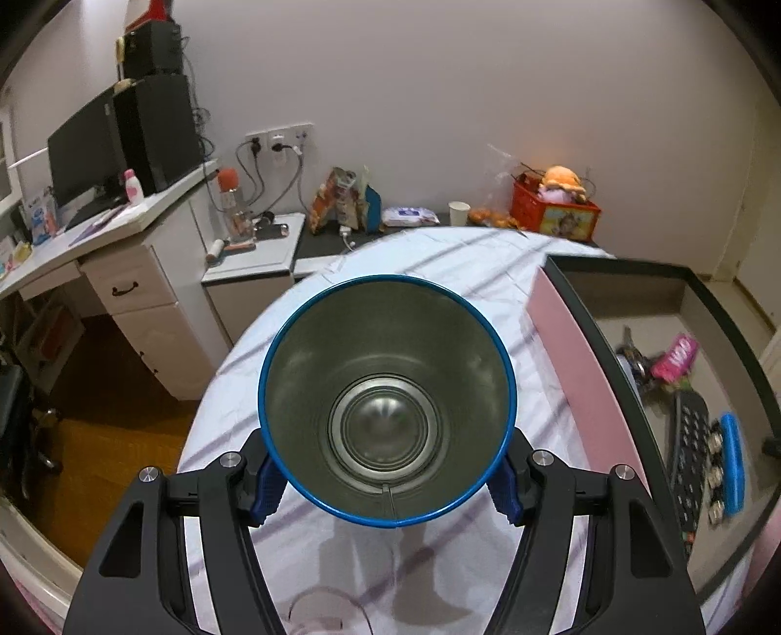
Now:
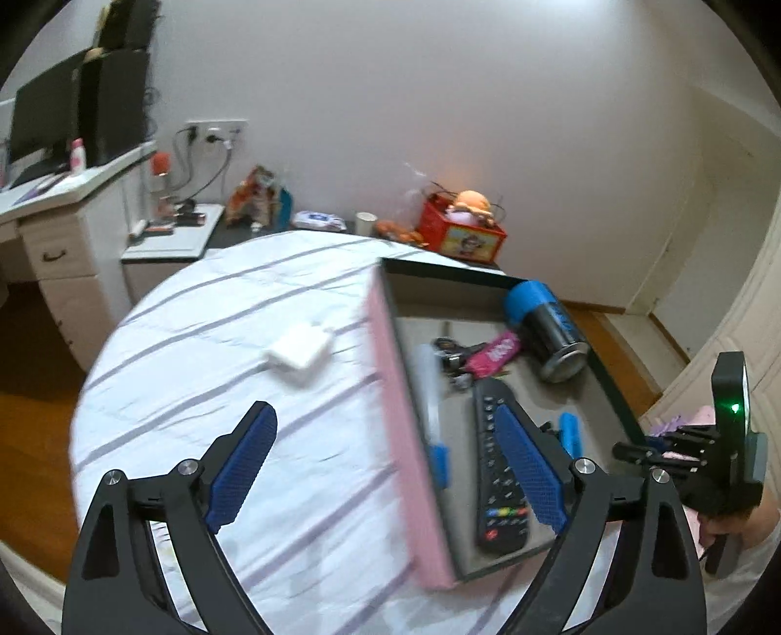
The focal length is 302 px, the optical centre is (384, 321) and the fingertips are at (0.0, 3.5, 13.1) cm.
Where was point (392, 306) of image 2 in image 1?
[586, 311]
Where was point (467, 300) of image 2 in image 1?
[636, 294]
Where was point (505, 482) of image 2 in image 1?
[686, 502]
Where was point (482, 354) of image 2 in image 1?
[665, 360]
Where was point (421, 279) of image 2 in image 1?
[590, 274]
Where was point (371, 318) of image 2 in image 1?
[539, 328]
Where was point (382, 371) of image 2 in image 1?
[571, 395]
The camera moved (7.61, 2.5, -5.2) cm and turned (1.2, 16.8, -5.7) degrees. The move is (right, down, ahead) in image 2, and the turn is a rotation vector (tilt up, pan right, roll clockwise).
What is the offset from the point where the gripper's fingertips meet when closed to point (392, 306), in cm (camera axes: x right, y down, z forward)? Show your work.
In image 1: (586, 311)
Lens distortion: too large to triangulate
Estimated depth: about 24.7 cm
Right of the camera = (x - centre x) * depth / focal length = (392 - 384) * 24.7 / 302 = 0.7 cm
Down from the camera = (y - centre y) * depth / focal length = (306 - 321) * 24.7 / 302 = -1.2 cm
Offset = (right, down, depth) - fingertips = (0.7, -1.2, 24.7) - (0.0, 3.5, 13.1) = (0.7, -4.7, 11.6) cm
If I closed now, would that point be between the fingertips? no
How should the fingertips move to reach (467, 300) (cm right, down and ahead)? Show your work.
In image 1: (636, 294)
Lens distortion: too large to triangulate
Estimated depth: about 35.2 cm
Right of the camera: about 10.0 cm
Down from the camera: about -2.6 cm
Offset = (right, down, depth) - fingertips = (10.0, -2.6, 35.2) - (0.0, 3.5, 13.1) = (10.0, -6.1, 22.1) cm
If I closed now, would that point be between the fingertips? no
